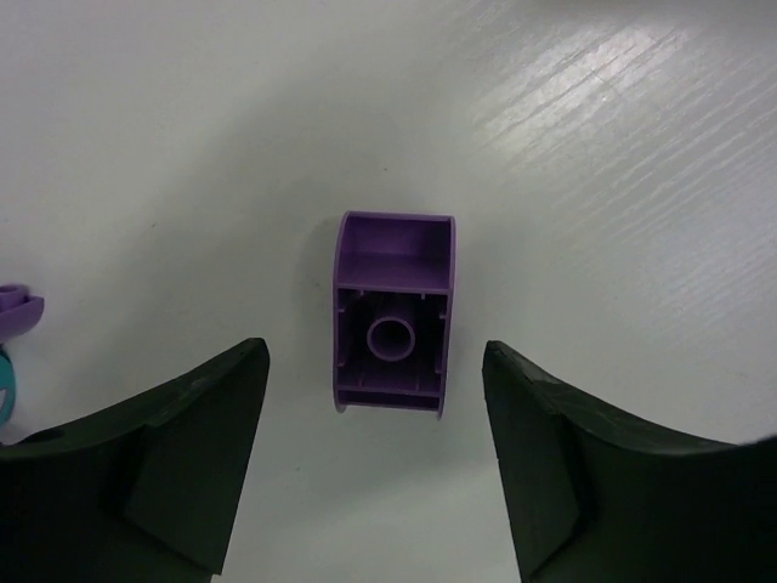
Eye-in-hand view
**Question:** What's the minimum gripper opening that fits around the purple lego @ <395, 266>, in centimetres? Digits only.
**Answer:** 3

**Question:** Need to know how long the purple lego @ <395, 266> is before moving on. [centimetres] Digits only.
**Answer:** 6

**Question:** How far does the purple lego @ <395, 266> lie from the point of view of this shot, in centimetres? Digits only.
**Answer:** 14

